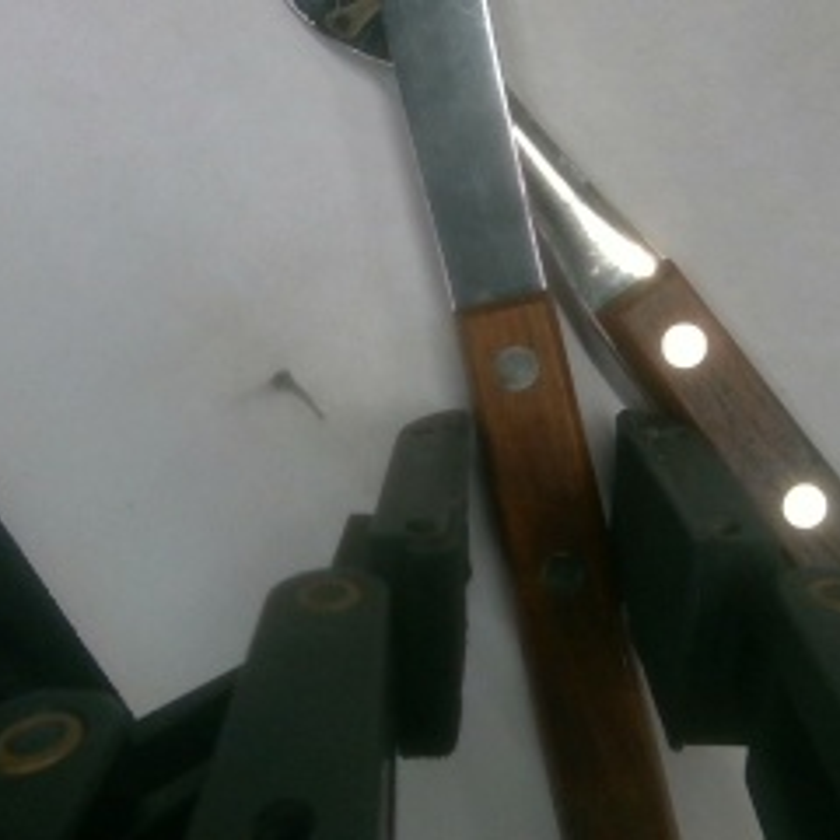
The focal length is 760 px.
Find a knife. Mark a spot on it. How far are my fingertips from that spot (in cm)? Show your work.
Where the fingertips would meet: at (535, 465), depth ~ 11.2 cm
Knife: at (607, 778), depth ~ 8.8 cm
Forward = object depth - fingertip depth = 8.8 - 11.2 = -2.4 cm
Right of the fingertips ~ 0.6 cm
Down from the fingertips ~ 3.5 cm
Straight-line distance = sqrt(forward**2 + right**2 + down**2) = sqrt((-2.4)**2 + 0.6**2 + 3.5**2) = 4.3 cm
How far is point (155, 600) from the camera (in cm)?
11.0
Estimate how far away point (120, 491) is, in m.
0.11
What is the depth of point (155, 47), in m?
0.11
